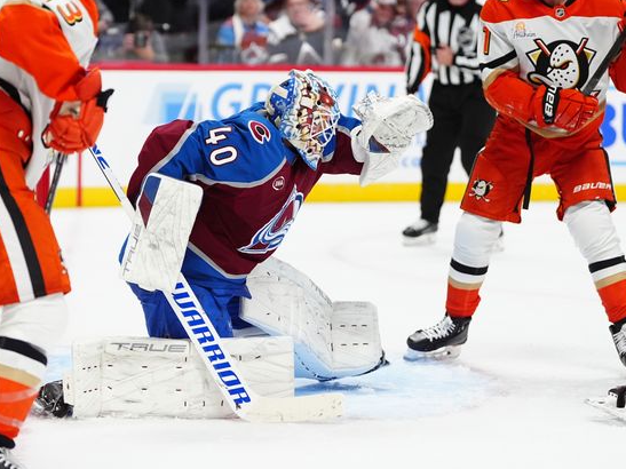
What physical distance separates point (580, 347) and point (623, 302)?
0.87m

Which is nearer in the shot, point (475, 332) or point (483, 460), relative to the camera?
point (483, 460)

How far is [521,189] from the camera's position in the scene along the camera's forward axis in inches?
314

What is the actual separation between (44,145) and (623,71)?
3.09 metres

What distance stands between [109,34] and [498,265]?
462 centimetres

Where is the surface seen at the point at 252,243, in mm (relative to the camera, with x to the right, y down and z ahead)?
(-155, 22, 6718)

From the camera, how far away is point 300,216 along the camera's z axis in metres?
14.1

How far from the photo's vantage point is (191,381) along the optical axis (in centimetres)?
646

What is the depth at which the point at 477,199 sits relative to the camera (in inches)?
316

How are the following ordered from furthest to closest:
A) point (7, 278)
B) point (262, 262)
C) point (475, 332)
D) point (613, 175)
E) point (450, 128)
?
point (613, 175)
point (450, 128)
point (475, 332)
point (262, 262)
point (7, 278)

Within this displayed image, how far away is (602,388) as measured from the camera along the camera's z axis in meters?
7.53

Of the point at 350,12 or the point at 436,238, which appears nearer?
the point at 436,238

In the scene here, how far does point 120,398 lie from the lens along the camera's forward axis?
21.2ft

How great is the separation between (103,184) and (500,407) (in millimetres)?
7690

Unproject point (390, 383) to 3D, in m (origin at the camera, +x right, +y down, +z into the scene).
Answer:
(0.22, 0.42, 7.41)

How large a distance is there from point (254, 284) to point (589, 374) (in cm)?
134

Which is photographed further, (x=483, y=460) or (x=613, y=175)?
(x=613, y=175)

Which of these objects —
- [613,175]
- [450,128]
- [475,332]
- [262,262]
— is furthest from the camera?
[613,175]

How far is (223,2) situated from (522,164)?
832cm

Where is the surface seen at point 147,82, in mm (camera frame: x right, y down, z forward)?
(-926, -847, 14651)

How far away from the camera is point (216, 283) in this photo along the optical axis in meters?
6.74

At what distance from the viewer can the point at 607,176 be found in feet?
26.0

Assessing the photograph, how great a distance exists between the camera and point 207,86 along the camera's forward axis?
48.9 ft
